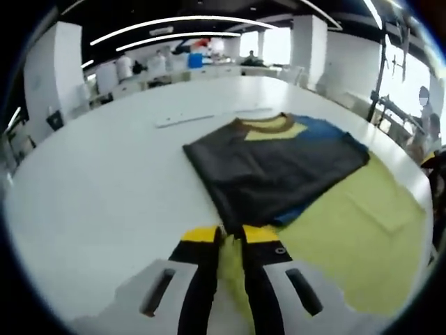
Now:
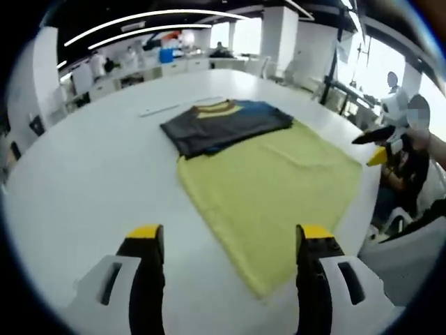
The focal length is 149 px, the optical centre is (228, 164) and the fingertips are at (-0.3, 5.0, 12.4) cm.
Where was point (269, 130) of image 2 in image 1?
[352, 171]
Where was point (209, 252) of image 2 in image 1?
out of view
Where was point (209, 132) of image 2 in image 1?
[271, 172]
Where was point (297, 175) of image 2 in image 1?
[392, 248]
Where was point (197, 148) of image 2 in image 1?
[256, 213]
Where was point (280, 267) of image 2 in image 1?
out of view
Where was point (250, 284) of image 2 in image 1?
out of view
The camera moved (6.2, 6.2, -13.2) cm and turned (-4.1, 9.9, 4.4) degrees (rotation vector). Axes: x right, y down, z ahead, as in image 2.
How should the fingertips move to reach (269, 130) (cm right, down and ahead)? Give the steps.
Same point in image 1: (352, 171)
Lens distortion: too large to triangulate
Estimated depth ≈ 33.1 cm
Right of the camera ≈ 9.5 cm
Down from the camera ≈ -7.8 cm
From the fingertips = (right, down, depth) − fingertips = (9.5, -7.8, 33.1) − (-0.3, 5.0, 12.4) = (9.8, -12.8, 20.7) cm
Is that point where the fingertips would close? no
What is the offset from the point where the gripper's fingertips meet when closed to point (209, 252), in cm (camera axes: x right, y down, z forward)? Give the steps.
Same point in image 1: out of view, so can't triangulate
Estimated depth ≈ 14.5 cm
Right of the camera ≈ -2.1 cm
Down from the camera ≈ 10.0 cm
From the fingertips = (right, down, depth) − fingertips = (-2.1, 10.0, 14.5) − (-0.3, 5.0, 12.4) = (-1.8, 5.0, 2.1) cm
Is that point where the fingertips would close? no
